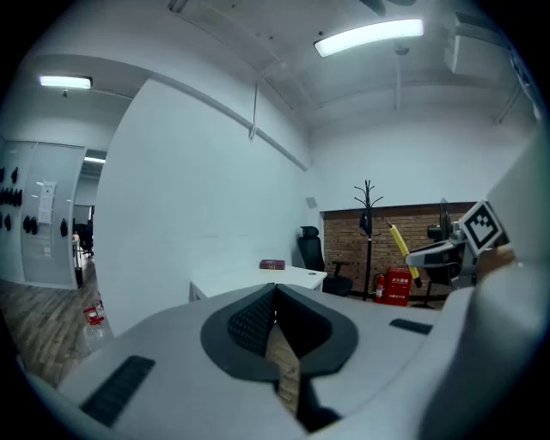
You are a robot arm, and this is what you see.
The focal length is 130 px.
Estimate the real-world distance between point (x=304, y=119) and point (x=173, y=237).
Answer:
286.1 cm
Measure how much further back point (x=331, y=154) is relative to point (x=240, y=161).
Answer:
101.7 cm
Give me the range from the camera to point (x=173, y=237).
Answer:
67.2 cm
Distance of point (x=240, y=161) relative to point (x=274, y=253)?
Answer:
102.1 cm
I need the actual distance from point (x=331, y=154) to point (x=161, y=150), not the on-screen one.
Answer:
243.7 cm
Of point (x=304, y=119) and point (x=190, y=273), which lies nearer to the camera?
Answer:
point (x=190, y=273)
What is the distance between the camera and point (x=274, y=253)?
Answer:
143.7 cm
